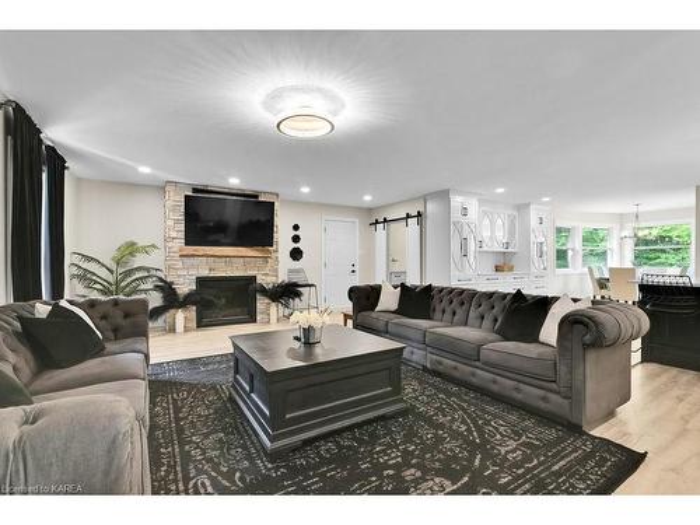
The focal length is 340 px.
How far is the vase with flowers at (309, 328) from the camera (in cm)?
260.0
